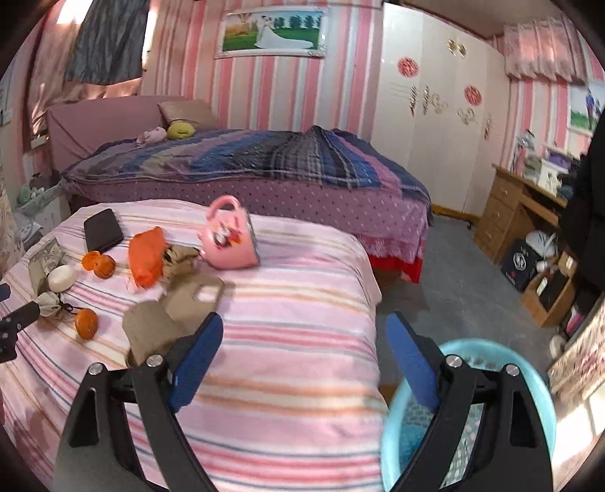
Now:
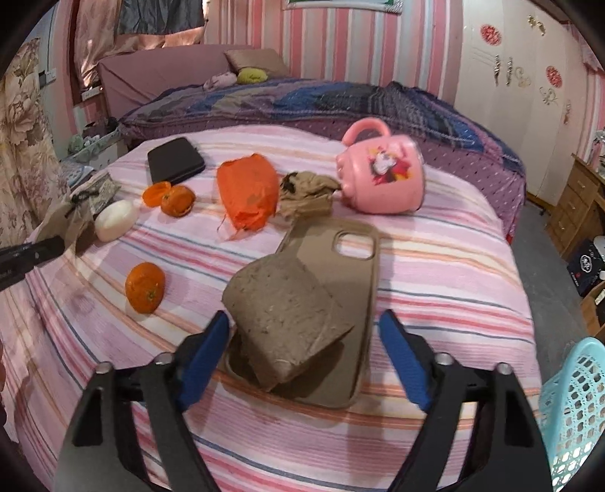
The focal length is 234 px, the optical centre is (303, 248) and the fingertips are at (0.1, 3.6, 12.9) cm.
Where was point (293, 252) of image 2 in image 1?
[167, 301]
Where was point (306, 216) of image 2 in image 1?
[179, 275]
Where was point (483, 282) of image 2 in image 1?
[300, 309]
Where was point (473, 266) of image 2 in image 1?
[297, 298]
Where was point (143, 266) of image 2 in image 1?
[84, 310]
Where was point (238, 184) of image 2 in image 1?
[140, 254]
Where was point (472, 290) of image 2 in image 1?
[287, 316]
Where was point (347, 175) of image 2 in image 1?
[203, 245]
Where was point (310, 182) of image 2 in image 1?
[177, 254]
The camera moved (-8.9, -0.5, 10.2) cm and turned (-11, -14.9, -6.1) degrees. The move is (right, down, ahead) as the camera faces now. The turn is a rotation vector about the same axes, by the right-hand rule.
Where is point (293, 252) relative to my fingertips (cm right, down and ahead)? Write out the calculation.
Match in image 1: (167, 301)
Lens distortion: too large to triangulate
Depth by eye ≈ 18.1 cm
Right of the camera = (x - centre x) * depth / focal length = (293 - 303) * 18.1 / 234 = -0.8 cm
Down from the camera = (y - centre y) * depth / focal length = (252 - 248) * 18.1 / 234 = 0.3 cm
From the fingertips = (right, down, depth) - fingertips = (-0.8, 0.3, 18.1) - (0.1, 3.6, 12.9) = (-0.9, -3.3, 5.2) cm
Between the fingers? no
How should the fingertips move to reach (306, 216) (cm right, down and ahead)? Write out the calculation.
Match in image 1: (179, 275)
Lens distortion: too large to triangulate
Depth by eye ≈ 20.0 cm
Right of the camera = (x - centre x) * depth / focal length = (306 - 303) * 20.0 / 234 = 0.3 cm
Down from the camera = (y - centre y) * depth / focal length = (216 - 248) * 20.0 / 234 = -2.7 cm
From the fingertips = (right, down, depth) - fingertips = (0.3, -2.7, 20.0) - (0.1, 3.6, 12.9) = (0.2, -6.3, 7.1) cm
Between the fingers? no
